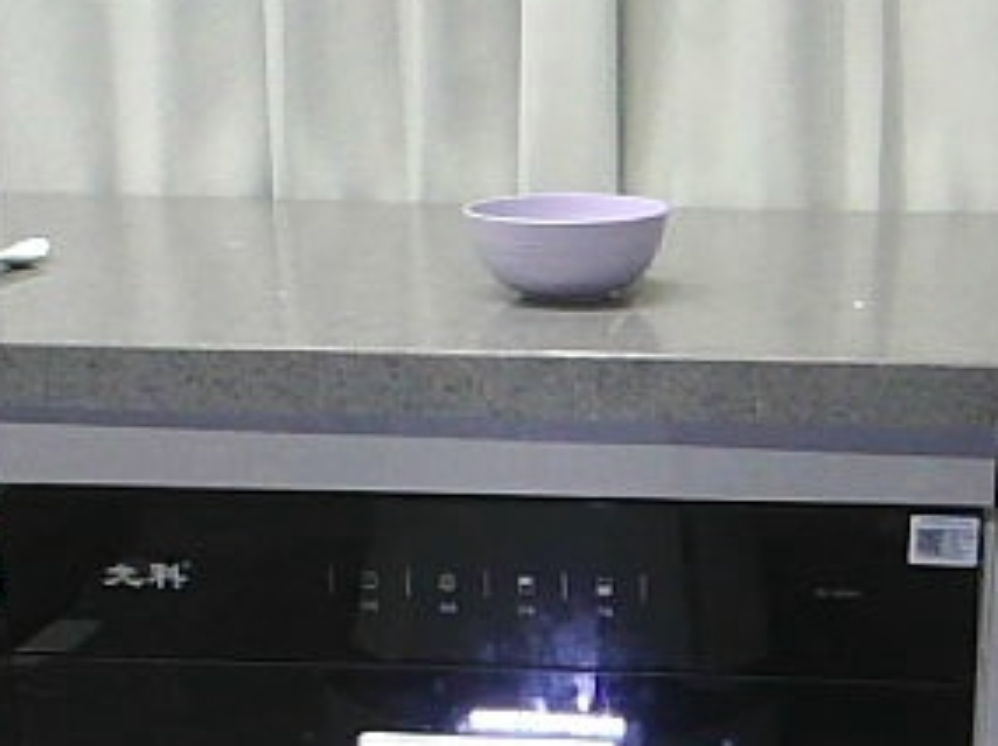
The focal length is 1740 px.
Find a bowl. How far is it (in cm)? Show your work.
Position in the image: (569, 246)
Edges: (477, 246), (656, 246)
Size in the image = 656 - 477 = 179 px
Real size ≈ 11.2 cm
Distance from the camera = focal length * real size / size in the image = 1740 * 11.2 / 179 = 108.9 cm
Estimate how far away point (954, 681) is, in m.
1.038
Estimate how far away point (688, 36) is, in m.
1.571
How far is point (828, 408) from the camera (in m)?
0.972
